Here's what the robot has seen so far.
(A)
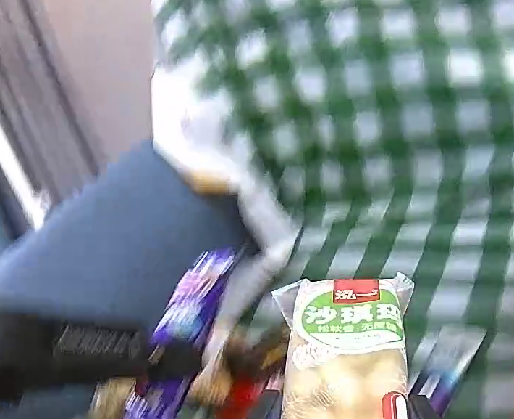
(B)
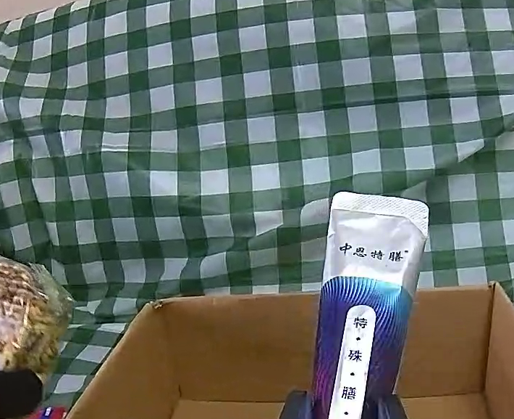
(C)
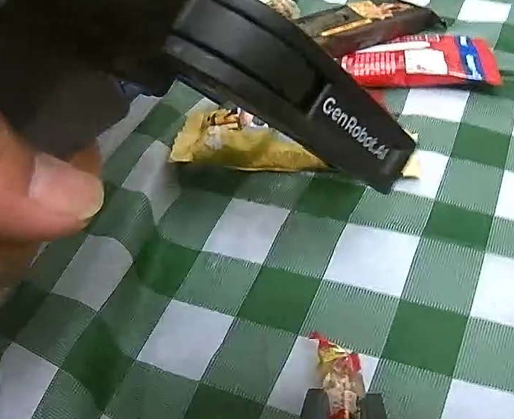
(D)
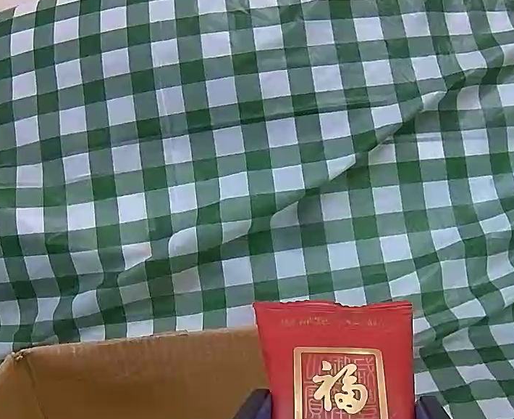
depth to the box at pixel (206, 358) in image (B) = 443 mm.
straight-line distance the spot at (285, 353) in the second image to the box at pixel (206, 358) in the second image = 67 mm.
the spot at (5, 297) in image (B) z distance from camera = 211 mm.
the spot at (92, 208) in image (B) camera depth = 678 mm.
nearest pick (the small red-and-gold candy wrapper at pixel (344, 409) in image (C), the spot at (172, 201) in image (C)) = The small red-and-gold candy wrapper at pixel (344, 409) in image (C).
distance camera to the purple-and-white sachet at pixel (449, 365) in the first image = 390 mm.
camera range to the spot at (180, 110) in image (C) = 288 mm.
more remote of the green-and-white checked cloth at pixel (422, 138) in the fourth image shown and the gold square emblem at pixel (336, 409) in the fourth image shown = The green-and-white checked cloth.
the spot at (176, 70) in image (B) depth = 681 mm.
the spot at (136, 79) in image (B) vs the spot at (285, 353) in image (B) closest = The spot at (285, 353) in image (B).
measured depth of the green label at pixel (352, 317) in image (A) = 148 mm.
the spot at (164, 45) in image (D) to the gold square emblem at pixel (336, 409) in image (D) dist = 570 mm.
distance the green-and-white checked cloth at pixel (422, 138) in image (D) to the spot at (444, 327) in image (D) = 228 mm.
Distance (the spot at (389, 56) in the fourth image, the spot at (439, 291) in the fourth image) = 286 mm.
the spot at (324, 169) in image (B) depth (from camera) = 639 mm.
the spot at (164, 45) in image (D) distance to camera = 626 mm.
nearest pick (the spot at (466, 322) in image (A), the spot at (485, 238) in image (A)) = The spot at (466, 322) in image (A).
